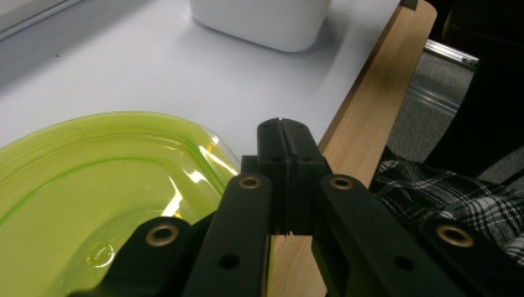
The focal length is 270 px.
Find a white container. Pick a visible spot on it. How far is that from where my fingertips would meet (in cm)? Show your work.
Where the fingertips would meet: at (286, 163), depth ≈ 11.2 cm
White container: at (278, 24), depth ≈ 20.7 cm
Forward = object depth − fingertip depth = 20.7 − 11.2 = 9.5 cm
Right of the fingertips ≈ 0.3 cm
Down from the fingertips ≈ -10.3 cm
Straight-line distance = √(forward² + right² + down²) = √(9.5² + 0.3² + (-10.3)²) = 14.0 cm
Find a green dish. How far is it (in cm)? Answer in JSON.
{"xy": [110, 170], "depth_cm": 15.6}
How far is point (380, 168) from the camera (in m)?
0.256
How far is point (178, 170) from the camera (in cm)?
16.3
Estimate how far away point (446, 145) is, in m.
0.362
